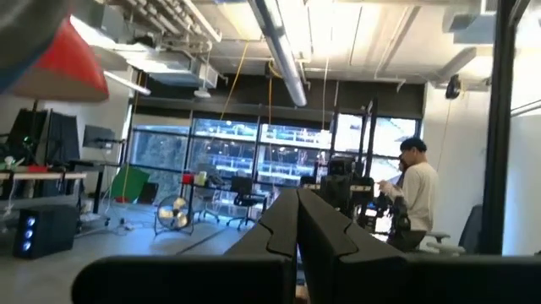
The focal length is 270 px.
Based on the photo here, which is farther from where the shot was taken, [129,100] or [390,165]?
[129,100]

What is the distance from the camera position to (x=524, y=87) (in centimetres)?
322.9

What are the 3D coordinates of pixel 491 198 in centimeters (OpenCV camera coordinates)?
(53.1, 10.7, 65.6)

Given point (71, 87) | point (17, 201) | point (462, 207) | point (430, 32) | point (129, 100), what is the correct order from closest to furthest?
point (71, 87)
point (17, 201)
point (430, 32)
point (462, 207)
point (129, 100)

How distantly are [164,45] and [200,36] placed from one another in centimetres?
65.5

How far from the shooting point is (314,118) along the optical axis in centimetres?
515.6

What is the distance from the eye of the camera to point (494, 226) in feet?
2.116

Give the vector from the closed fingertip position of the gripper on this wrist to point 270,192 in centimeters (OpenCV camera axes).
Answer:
(-3.7, 69.2, 499.9)

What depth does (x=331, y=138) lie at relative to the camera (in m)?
5.024

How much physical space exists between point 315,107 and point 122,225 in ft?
12.765

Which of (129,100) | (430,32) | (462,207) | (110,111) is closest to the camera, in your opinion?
(430,32)

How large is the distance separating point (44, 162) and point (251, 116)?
10.834ft

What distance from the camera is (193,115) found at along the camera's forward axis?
5671 millimetres

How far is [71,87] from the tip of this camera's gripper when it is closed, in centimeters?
22.6

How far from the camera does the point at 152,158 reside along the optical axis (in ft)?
18.578

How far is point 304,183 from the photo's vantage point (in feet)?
2.432

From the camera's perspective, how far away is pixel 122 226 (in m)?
4.286

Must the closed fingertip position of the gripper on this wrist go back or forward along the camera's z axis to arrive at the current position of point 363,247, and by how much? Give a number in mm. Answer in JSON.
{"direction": "back", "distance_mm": 49}

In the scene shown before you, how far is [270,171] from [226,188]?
34.97 inches

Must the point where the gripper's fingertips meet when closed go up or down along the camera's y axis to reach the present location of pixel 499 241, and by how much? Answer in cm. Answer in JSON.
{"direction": "down", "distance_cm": 18.5}

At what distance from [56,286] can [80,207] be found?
1.404 metres

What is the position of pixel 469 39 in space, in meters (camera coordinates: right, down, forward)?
(2.329, -1.366, 3.196)

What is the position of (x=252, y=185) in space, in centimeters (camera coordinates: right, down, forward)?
(-36.2, 55.3, 496.4)

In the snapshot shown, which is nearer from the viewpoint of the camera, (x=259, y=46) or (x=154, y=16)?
(x=154, y=16)

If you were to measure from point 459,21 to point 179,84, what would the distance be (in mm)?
4909

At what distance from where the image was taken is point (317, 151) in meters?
5.077

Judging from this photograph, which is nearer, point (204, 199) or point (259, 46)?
point (259, 46)
